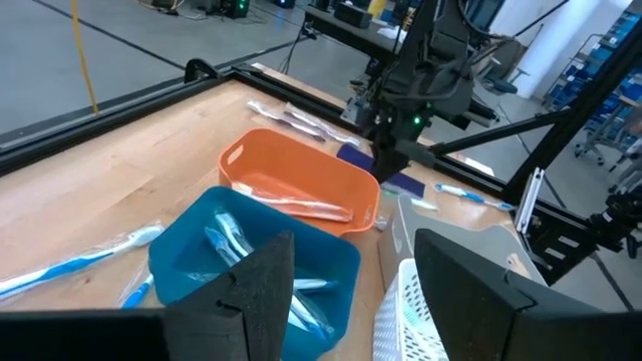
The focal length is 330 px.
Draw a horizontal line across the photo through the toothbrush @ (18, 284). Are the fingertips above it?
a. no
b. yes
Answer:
b
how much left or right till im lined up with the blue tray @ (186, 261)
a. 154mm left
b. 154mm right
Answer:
a
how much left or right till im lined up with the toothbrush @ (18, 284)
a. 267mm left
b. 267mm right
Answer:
a
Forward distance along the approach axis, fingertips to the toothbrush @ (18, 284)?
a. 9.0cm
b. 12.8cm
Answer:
b
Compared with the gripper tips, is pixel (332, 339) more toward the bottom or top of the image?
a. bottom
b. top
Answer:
a
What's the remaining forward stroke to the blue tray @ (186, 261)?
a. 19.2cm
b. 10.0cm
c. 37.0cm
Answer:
a
